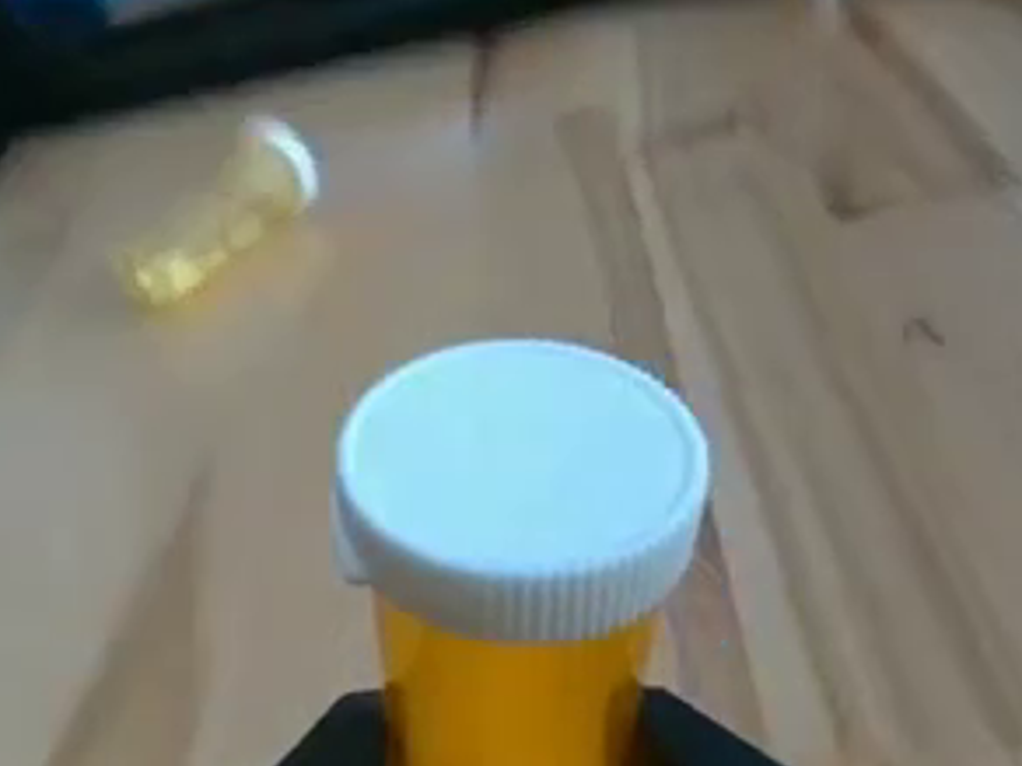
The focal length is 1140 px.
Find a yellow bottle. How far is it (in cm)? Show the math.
Position in the image: (264, 190)
Opposite edges: (140, 301), (301, 140)
Apparent size = √((301 - 140)² + (301 - 140)²) = 228 px
Actual size ≈ 6.6 cm
Depth = focal length × actual size / apparent size = 1140 × 6.6 / 228 = 33.0 cm
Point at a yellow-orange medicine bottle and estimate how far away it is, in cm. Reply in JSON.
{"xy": [519, 449], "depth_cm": 8.4}
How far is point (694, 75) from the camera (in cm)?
34.9
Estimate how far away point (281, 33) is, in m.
0.427
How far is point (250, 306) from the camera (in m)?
0.305
